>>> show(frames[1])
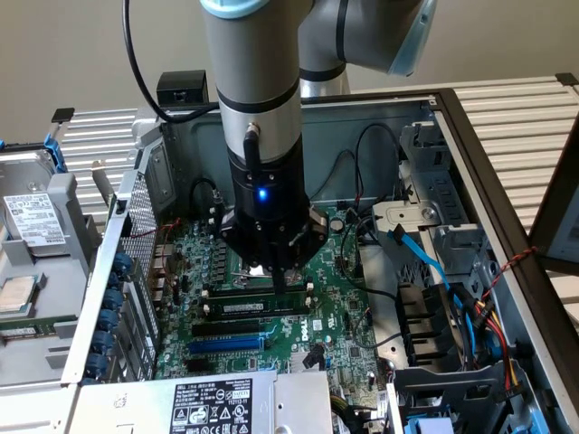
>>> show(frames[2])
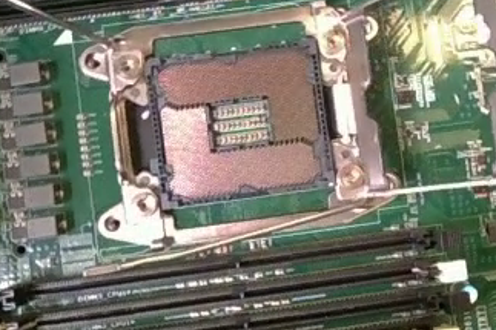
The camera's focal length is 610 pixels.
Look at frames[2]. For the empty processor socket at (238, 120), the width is 58 mm.
